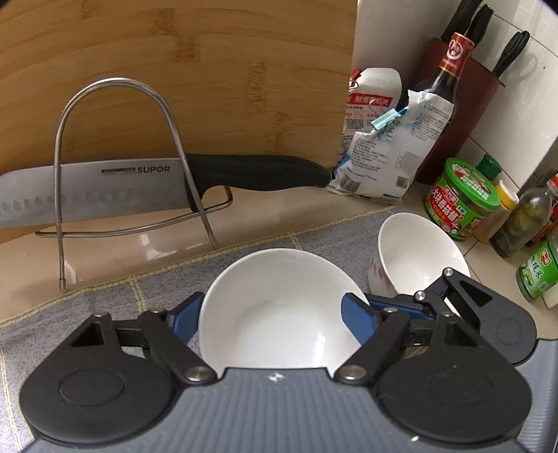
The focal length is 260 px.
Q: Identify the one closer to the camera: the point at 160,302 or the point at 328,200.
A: the point at 160,302
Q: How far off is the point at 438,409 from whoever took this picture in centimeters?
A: 4.0 centimetres
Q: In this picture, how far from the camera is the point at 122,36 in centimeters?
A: 10.7 centimetres
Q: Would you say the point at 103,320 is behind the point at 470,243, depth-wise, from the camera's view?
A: nope
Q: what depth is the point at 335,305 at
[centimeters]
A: 16.4 centimetres
